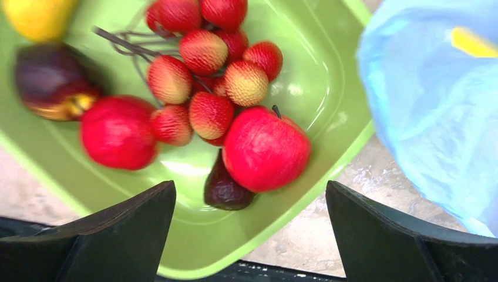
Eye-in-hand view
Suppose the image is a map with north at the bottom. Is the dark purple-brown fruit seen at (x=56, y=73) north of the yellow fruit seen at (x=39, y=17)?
yes
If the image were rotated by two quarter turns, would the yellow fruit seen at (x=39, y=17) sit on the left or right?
right
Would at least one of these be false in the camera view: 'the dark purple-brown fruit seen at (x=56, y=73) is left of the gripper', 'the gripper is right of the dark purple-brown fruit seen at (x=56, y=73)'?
no
